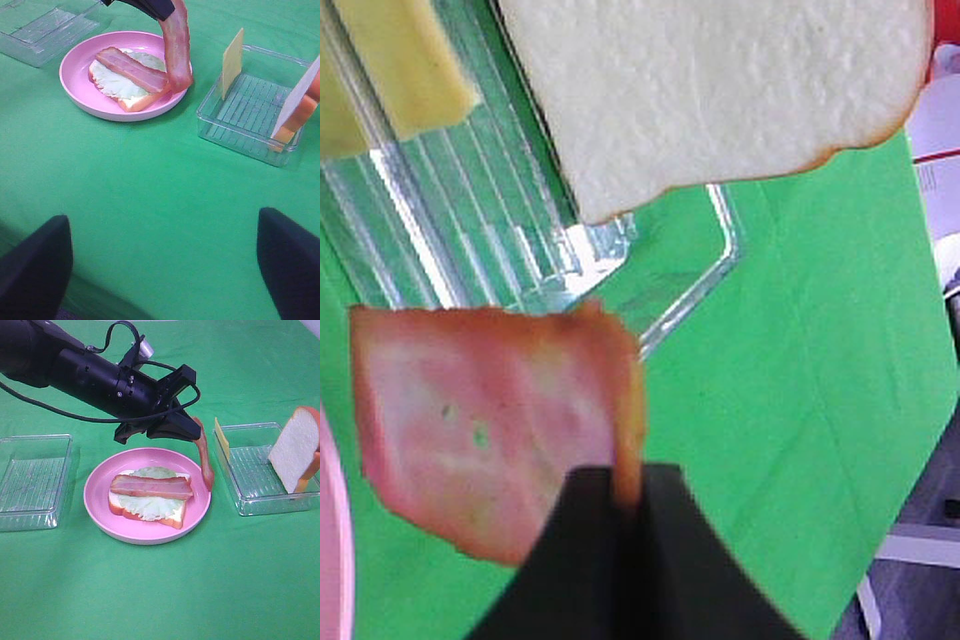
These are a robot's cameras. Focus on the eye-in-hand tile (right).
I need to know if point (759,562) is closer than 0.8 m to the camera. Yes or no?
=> yes
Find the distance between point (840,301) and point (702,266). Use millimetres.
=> about 202 mm
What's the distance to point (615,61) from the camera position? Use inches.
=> about 11.6 in
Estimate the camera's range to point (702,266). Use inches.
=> about 12.9 in
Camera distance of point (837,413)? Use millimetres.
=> about 497 mm
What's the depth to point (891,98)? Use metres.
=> about 0.267 m
